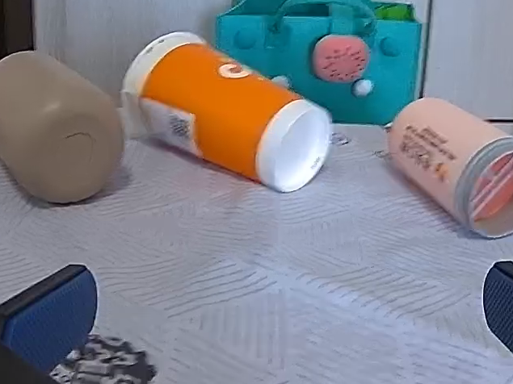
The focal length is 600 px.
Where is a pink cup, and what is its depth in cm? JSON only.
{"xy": [467, 164], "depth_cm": 33.8}
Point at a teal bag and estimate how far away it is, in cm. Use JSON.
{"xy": [321, 64], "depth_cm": 83.8}
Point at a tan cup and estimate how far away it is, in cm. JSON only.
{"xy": [51, 128], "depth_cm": 32.2}
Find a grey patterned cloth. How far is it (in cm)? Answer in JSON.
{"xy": [281, 257], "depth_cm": 31.5}
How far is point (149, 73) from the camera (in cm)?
41.9
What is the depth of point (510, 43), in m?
1.110
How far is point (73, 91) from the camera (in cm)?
33.6
